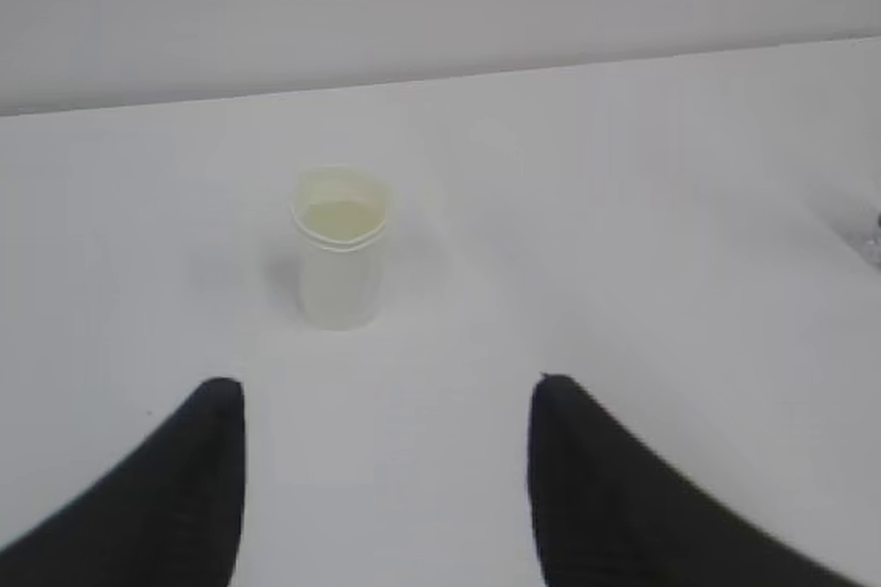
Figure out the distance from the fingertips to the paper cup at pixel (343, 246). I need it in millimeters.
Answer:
341
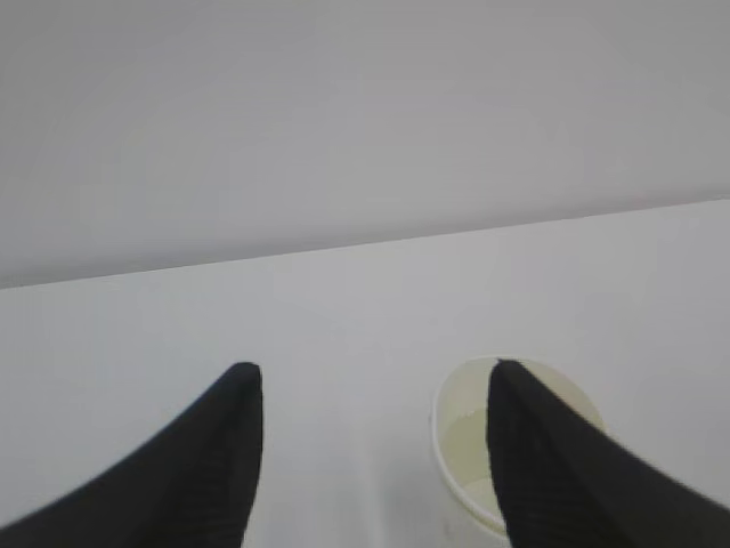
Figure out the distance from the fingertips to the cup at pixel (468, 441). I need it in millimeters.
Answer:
131
